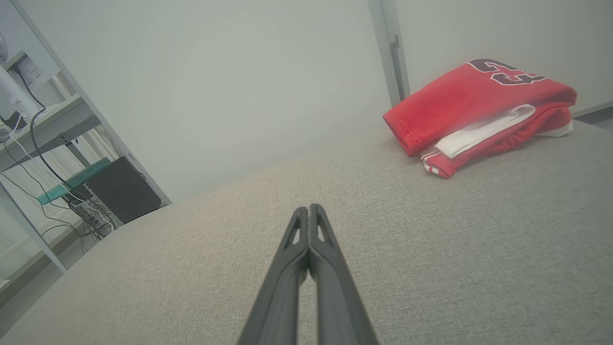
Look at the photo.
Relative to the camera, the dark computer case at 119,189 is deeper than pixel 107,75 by 85 centimetres.
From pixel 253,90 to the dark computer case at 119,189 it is 142 centimetres.
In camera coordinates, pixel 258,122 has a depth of 82 centimetres.
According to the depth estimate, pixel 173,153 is 90 centimetres from the camera.
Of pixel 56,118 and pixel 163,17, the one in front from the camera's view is pixel 163,17.
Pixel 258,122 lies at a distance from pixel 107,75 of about 51 centimetres.
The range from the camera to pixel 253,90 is 77 centimetres.
